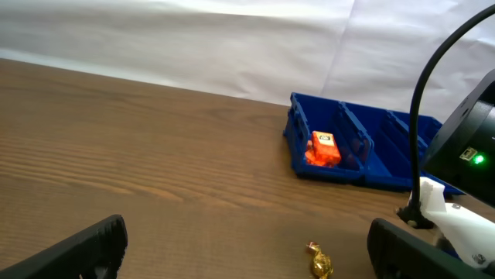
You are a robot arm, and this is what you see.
Report the distance the blue tray at 353,125 lies ahead of the fingertips along the gripper's heading. (Unit: mm) Number only. 319
